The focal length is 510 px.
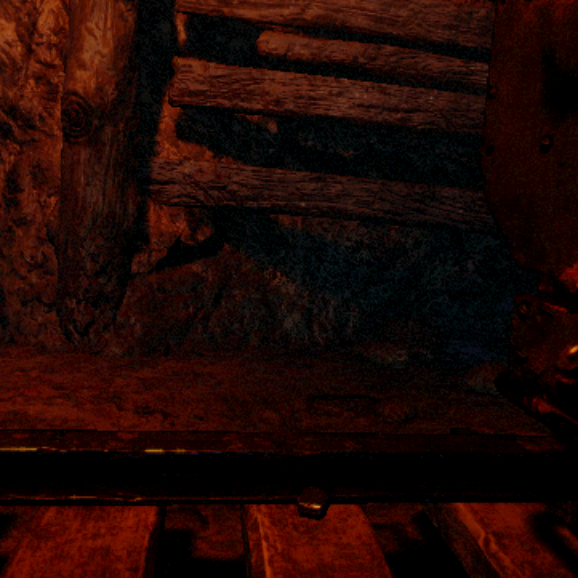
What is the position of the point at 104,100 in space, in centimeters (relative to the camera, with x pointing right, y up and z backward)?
(-84, 87, -223)

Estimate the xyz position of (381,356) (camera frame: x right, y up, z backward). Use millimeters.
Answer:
(527, -364, -2994)

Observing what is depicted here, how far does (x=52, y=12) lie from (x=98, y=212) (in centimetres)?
116

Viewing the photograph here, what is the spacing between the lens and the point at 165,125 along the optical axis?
2778 mm

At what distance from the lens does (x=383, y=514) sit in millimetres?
1551

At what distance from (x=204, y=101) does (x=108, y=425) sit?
1681 millimetres

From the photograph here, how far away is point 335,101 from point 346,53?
27cm

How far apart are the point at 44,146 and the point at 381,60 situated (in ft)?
6.18

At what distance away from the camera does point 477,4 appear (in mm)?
3121

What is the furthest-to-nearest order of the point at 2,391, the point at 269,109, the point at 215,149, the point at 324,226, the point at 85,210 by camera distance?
the point at 324,226, the point at 215,149, the point at 269,109, the point at 85,210, the point at 2,391

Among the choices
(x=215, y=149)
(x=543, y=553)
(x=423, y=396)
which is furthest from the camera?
(x=215, y=149)

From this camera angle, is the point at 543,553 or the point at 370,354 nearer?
the point at 543,553

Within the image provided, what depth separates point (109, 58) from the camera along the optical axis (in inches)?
87.1

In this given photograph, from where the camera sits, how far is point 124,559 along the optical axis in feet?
2.92

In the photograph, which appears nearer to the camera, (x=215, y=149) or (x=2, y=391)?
(x=2, y=391)

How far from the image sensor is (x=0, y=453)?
1.01m

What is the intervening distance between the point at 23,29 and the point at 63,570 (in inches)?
107

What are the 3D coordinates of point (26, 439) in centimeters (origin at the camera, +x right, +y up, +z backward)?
(-53, -29, -105)

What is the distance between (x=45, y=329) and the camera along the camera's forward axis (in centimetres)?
246

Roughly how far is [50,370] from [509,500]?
178cm

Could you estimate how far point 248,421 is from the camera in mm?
2098

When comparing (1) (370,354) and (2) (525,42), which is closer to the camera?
(2) (525,42)

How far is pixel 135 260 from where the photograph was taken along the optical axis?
2.60 metres
